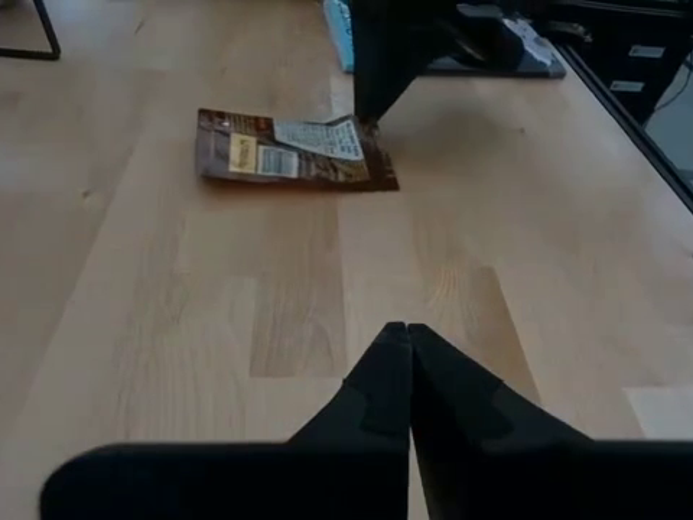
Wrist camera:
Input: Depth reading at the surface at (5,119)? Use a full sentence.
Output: The distance between the lens and the surface at (5,119) is 31.6 cm.
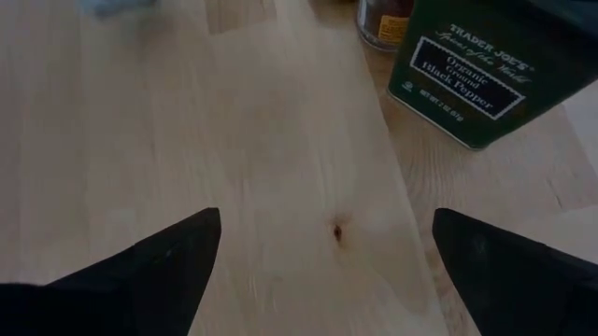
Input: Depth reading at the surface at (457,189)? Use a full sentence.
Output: The distance between the lens and the surface at (457,189) is 14.8 cm.
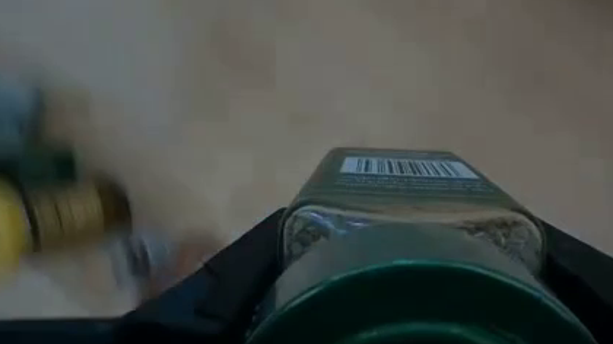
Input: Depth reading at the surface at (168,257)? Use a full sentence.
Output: The distance between the lens and the surface at (168,257) is 34.7 cm.
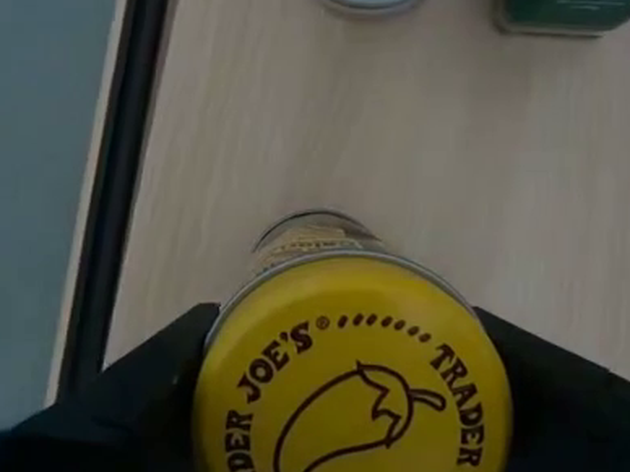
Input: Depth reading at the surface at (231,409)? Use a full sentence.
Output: The distance between the lens and the surface at (231,409) is 7.4 cm.
